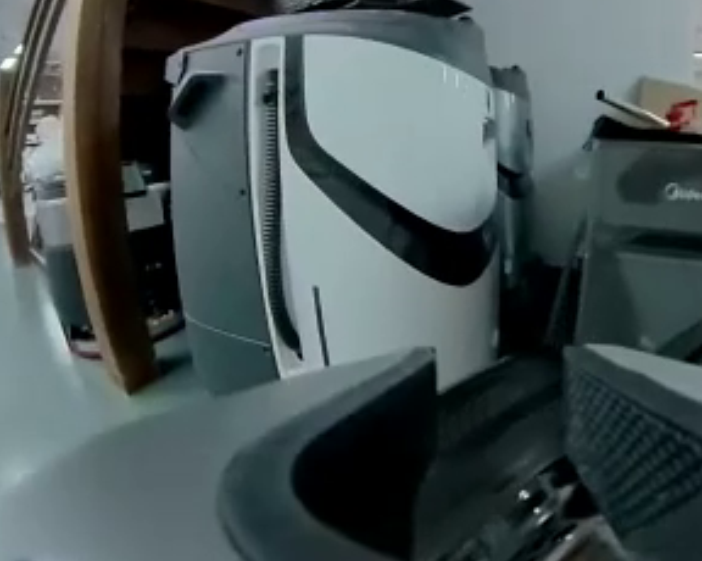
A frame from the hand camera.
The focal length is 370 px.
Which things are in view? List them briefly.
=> White and grey machine, wooden post, grey unit, pale wall, floor
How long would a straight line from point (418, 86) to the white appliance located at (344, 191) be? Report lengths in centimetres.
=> 20.8cm
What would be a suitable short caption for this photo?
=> Large machine beside a wooden post
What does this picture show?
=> A large white and grey machine with a curved black band stands indoors beside a wooden post, with part of a grey device in the foreground.
